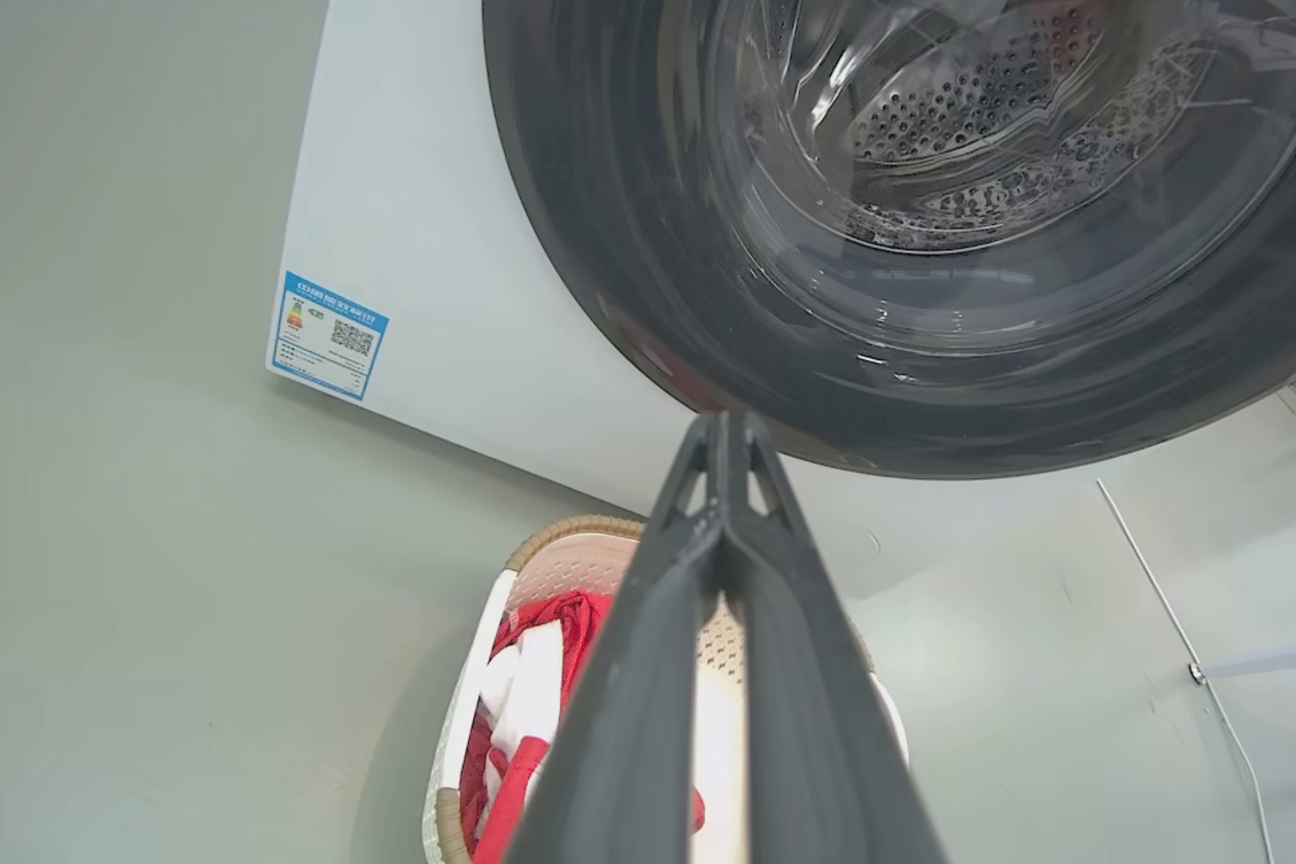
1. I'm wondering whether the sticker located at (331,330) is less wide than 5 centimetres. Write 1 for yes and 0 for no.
0
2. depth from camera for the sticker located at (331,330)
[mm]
494 millimetres.
